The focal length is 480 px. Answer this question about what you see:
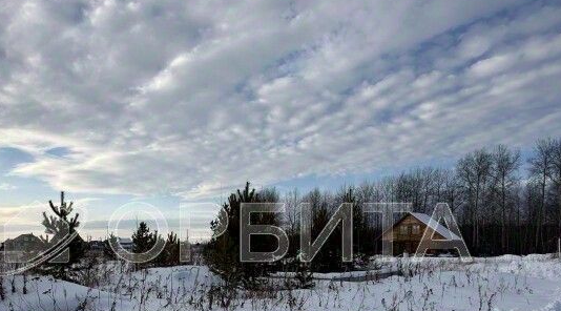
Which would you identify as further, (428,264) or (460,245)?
(460,245)

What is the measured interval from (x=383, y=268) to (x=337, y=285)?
8.90 metres

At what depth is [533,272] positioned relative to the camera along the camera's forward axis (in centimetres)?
2092

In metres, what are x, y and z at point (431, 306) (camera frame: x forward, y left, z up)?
(10.20, -2.94, -3.00)

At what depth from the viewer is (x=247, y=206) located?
13.5 meters

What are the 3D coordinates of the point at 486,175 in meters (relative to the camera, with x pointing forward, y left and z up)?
(62.07, -24.71, -2.42)

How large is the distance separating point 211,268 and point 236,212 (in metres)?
2.11

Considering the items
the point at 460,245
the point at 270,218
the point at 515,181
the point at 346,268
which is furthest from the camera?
the point at 515,181

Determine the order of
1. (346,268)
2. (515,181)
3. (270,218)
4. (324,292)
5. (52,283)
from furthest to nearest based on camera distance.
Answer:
(515,181), (346,268), (270,218), (324,292), (52,283)

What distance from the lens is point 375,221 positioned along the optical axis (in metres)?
60.1

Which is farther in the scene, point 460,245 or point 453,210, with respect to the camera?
point 453,210

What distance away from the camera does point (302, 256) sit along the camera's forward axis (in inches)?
576

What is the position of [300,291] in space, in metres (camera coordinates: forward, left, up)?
(12.38, -0.45, -3.39)

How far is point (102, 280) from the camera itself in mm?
13119

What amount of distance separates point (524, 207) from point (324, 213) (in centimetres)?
5486

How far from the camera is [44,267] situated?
14.5 meters

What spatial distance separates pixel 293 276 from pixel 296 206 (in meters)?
28.4

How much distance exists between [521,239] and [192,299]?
56.3 metres

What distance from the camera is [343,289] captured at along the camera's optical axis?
1294 cm

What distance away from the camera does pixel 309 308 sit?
9.66 metres

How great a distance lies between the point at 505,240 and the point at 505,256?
78.4 ft

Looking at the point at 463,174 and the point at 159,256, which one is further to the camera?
the point at 463,174

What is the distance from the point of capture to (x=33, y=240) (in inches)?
602
